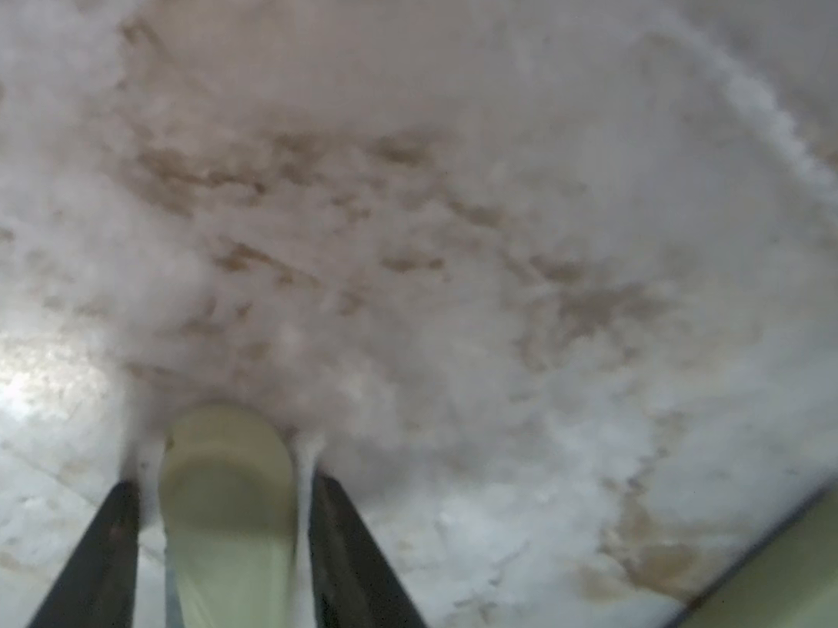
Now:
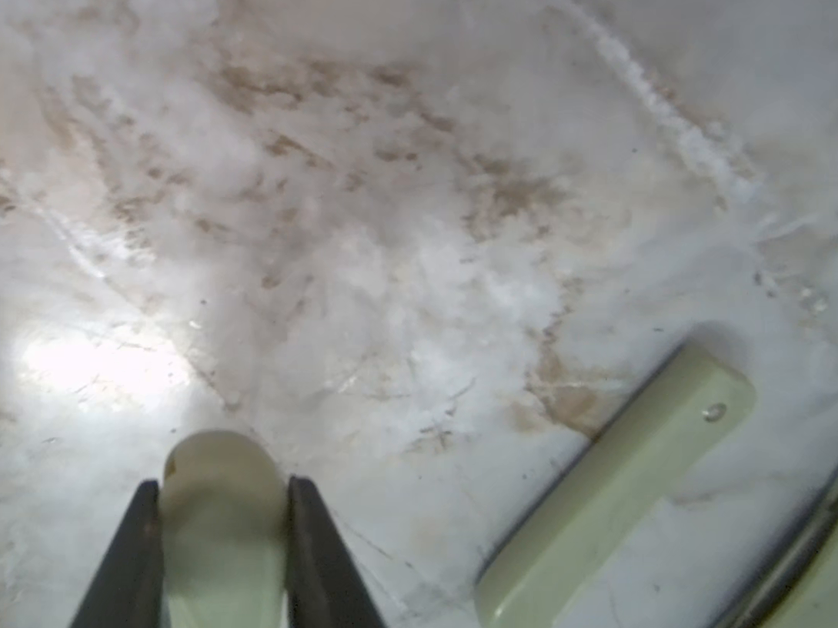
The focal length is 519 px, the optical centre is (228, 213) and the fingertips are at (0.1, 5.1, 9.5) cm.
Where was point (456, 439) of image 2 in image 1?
[503, 612]
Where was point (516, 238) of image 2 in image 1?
[591, 366]
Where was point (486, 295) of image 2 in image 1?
[546, 441]
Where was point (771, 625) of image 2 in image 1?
out of view
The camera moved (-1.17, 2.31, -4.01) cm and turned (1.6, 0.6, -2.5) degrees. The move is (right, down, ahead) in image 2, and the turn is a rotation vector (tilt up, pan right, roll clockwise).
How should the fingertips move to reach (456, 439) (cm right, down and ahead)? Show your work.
In image 1: (503, 612)
Lens distortion: small
Corrected for the turn = (503, 612) rotated by (-1.6, -0.6, 2.5) degrees = (484, 645)
Shift in y = 645 - 439 = 206 px
Pixels from centre = 645 - 213 = 432 px
Depth = (focal length · move down - pixels from centre · move ahead) / shift = (519 · 2.31 - 432 · (-4.01)) / 206 = (1198.89 - (-1732.32)) / 206 = 2931.21 / 206 = 14.2 cm
Right of the camera ≈ 6.3 cm
Down from the camera ≈ 5.8 cm
Offset = (right, down, depth) - fingertips = (6.3, 5.8, 14.2) - (0.1, 5.1, 9.5) = (6.2, 0.7, 4.7) cm
Is that point where the fingertips would close? no
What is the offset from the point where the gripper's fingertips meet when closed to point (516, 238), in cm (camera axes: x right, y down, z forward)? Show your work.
In image 1: (591, 366)
Lens distortion: small
Corrected for the turn = (591, 366) rotated by (-1.6, -0.6, 2.5) degrees = (579, 396)
Shift in y = 396 - 238 = 158 px
Pixels from centre = 396 - 213 = 183 px
Depth = (focal length · move down - pixels from centre · move ahead) / shift = (519 · 2.31 - 183 · (-4.01)) / 158 = (1198.89 - (-733.83)) / 158 = 1932.72 / 158 = 12.2 cm
Right of the camera = (x - centre x) · depth / focal length = (516 - 228) · 12.2 / 519 = 6.8 cm
Down from the camera = (y - centre y) · depth / focal length = (238 - 213) · 12.2 / 519 = 0.6 cm
Offset = (right, down, depth) - fingertips = (6.8, 0.6, 12.2) - (0.1, 5.1, 9.5) = (6.7, -4.5, 2.7) cm
Is that point where the fingertips would close? no
